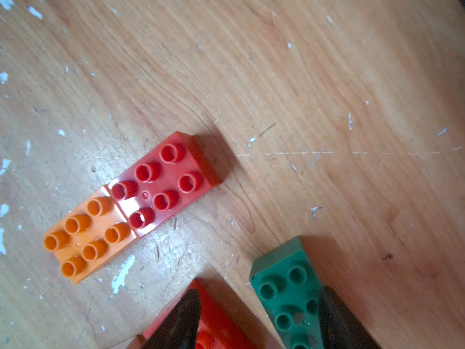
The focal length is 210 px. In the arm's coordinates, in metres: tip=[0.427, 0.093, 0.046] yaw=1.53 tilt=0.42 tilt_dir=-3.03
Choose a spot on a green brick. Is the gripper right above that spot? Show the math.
Green brick: pixel (283, 278)
Where the gripper would land: (262, 290)
Error right in the picture ≈ 0.011 m
Error up in the picture ≈ 0.004 m
Picture right, in the arm's axes = (cos(yaw), sin(yaw)) = (cos(1.53), sin(1.53)) = (0.041, 0.999)
Picture up, in the arm's axes = (-sin(yaw), cos(yaw)) = (-0.999, 0.041)
Move = error right · picture right + error up · picture up = 0.011 · (0.041, 0.999) + 0.004 · (-0.999, 0.041) = (-0.004, 0.011) m
New position = tip + move = (0.427, 0.093) + (-0.004, 0.011) = (0.423, 0.104) m
Length of the move = √((-0.004)² + 0.011²) = 0.012 m
Lined up (within 0.02 m)? 0.012 < 0.02, so yes
